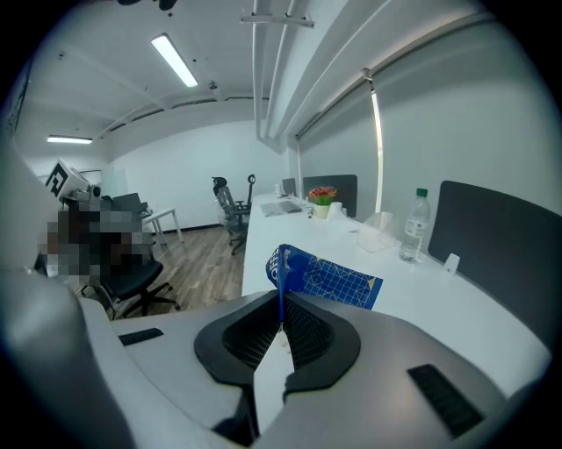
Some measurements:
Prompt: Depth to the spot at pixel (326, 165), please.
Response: ~1.42 meters

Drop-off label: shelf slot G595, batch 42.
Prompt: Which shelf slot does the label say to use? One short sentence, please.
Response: The label says to use shelf slot G595.

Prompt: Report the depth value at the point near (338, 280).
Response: ~0.12 meters

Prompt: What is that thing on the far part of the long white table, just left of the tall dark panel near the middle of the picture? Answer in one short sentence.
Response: It is a small potted plant with reddish leaves or flowers.

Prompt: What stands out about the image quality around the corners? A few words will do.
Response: Dark corners with fisheye distortion

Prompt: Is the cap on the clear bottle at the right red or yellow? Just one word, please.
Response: Green

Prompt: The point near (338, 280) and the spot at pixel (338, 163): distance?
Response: ~1.37 meters

